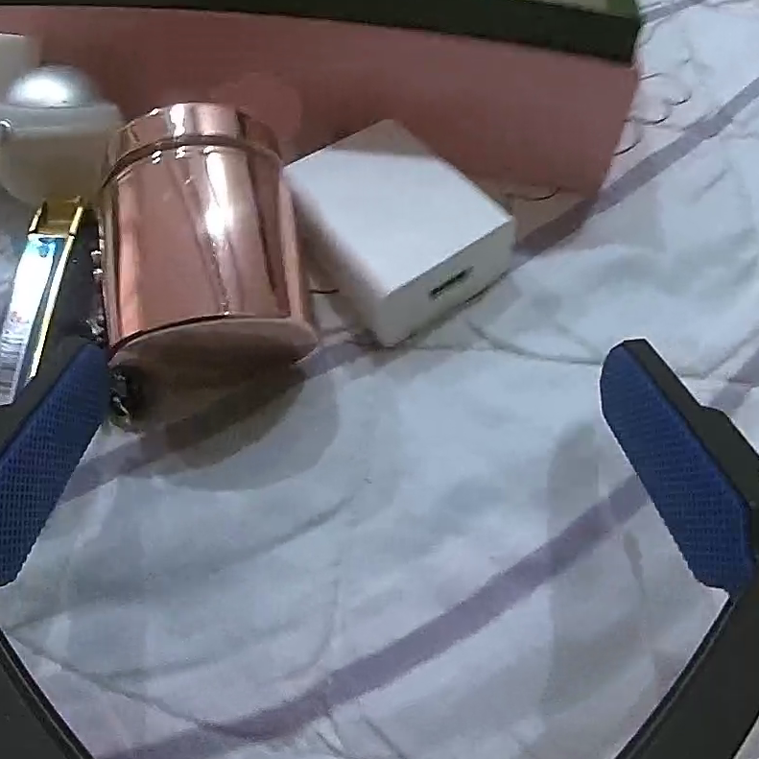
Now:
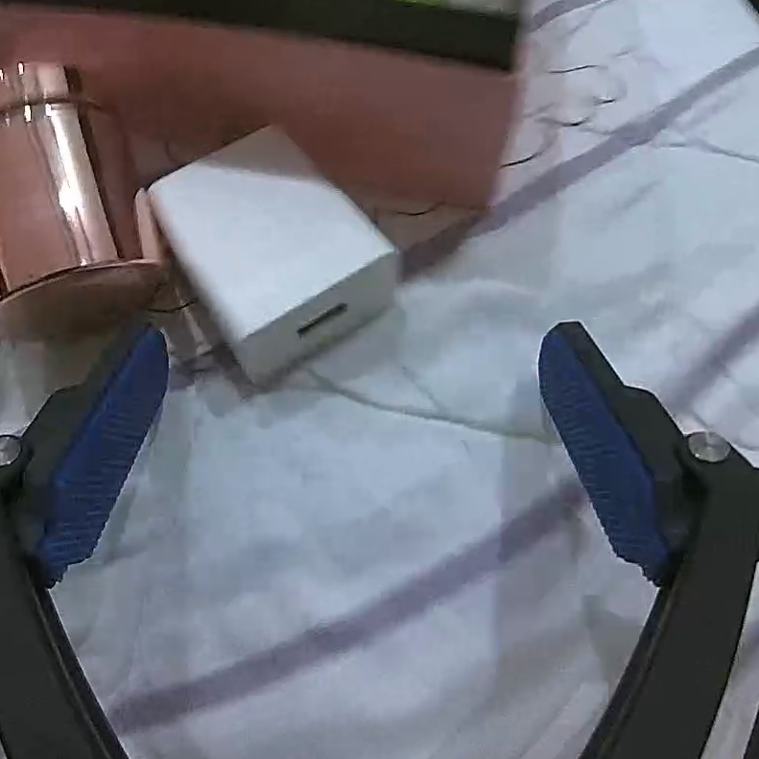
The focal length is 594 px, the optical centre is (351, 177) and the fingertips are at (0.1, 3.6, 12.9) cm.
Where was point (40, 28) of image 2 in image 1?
[168, 30]
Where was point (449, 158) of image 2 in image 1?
[568, 145]
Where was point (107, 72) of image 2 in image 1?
[237, 69]
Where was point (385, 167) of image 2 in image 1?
[502, 155]
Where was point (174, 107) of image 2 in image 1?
[297, 103]
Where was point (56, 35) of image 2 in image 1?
[185, 38]
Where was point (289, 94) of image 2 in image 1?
[411, 90]
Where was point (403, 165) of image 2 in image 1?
[521, 153]
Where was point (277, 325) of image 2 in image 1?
[411, 287]
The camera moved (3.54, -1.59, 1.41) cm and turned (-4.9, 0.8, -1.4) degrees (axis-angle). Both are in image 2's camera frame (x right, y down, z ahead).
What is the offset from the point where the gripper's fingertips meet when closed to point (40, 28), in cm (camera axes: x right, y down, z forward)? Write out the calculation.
Match in image 1: (168, 30)
Lens distortion: too large to triangulate
Depth ≈ 13.8 cm
Right of the camera ≈ -8.2 cm
Down from the camera ≈ -4.0 cm
From the fingertips = (right, down, depth) − fingertips = (-8.2, -4.0, 13.8) − (0.1, 3.6, 12.9) = (-8.3, -7.6, 0.9) cm
Would closing now pinch that exact spot? no
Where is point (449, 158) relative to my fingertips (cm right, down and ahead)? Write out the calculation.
Match in image 1: (568, 145)
Lens distortion: too large to triangulate
Depth ≈ 13.8 cm
Right of the camera = (x − centre x) × depth ÷ focal length = (449 − 351) × 13.8 ÷ 594 = 2.3 cm
Down from the camera = (y − centre y) × depth ÷ focal length = (158 − 177) × 13.8 ÷ 594 = -0.4 cm
From the fingertips = (right, down, depth) − fingertips = (2.3, -0.4, 13.8) − (0.1, 3.6, 12.9) = (2.2, -4.0, 0.9) cm
Would closing now pinch that exact spot? no
